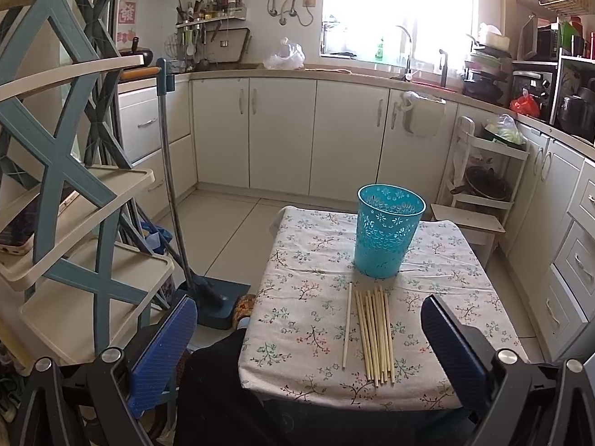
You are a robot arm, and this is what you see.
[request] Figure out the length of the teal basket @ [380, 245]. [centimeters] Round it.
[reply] It's 19 centimeters long.
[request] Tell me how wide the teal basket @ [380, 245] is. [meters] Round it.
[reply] roughly 0.11 meters
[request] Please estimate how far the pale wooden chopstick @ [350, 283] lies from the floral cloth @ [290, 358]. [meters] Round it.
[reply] It's about 0.21 meters.
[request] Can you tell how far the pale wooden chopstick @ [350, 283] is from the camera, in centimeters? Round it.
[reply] It's 54 centimeters away.
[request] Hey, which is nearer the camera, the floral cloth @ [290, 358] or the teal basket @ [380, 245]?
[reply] The floral cloth is in front.
